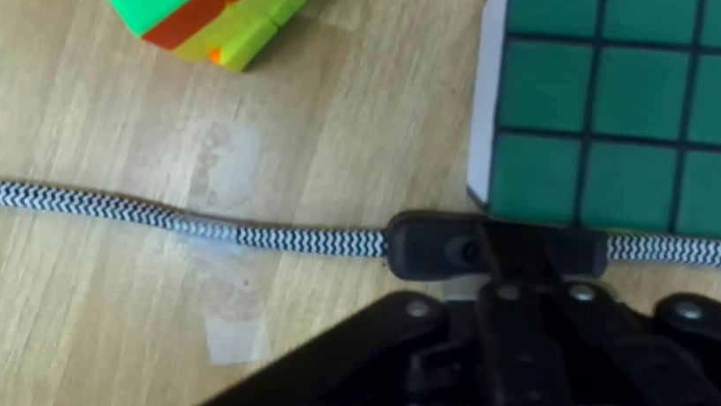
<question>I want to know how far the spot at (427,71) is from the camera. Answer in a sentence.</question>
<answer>Its depth is about 18.0 cm.</answer>
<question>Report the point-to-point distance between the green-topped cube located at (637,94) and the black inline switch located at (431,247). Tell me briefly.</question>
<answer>Somewhere around 6.7 cm.</answer>
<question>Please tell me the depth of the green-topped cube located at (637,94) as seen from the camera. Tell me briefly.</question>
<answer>Approximately 12.2 cm.</answer>
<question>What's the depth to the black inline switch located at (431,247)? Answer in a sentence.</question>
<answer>The black inline switch located at (431,247) sits about 16.9 cm away.</answer>
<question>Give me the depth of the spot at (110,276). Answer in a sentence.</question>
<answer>I'd estimate 19.5 cm.</answer>
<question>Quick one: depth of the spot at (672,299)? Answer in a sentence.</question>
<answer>Its depth is about 12.3 cm.</answer>
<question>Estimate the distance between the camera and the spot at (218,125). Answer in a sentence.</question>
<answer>The spot at (218,125) sits about 18.8 cm away.</answer>
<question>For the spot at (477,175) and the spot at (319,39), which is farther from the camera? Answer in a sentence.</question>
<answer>I think the spot at (319,39).</answer>
